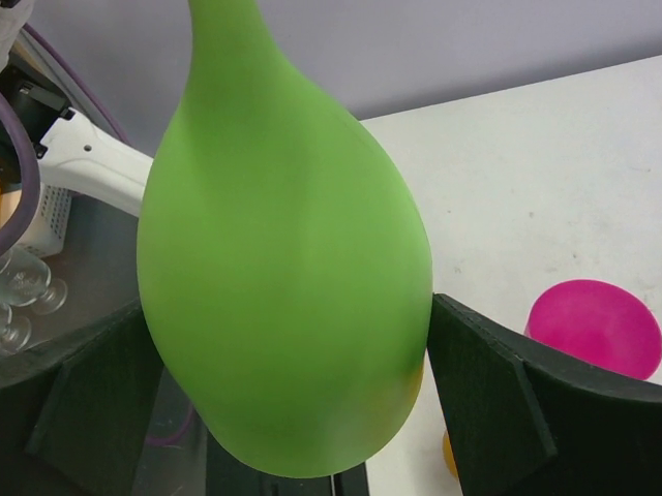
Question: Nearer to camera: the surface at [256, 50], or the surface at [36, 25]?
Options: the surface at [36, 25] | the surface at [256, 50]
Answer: the surface at [256, 50]

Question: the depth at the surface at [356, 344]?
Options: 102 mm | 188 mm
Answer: 102 mm

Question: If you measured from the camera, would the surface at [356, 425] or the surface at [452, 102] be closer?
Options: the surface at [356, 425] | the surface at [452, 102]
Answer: the surface at [356, 425]

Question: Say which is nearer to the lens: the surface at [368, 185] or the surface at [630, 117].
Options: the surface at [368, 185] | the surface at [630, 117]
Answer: the surface at [368, 185]

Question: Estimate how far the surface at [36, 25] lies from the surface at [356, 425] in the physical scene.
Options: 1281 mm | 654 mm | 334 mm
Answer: 654 mm

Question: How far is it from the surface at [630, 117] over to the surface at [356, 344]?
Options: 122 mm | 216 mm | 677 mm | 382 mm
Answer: 677 mm

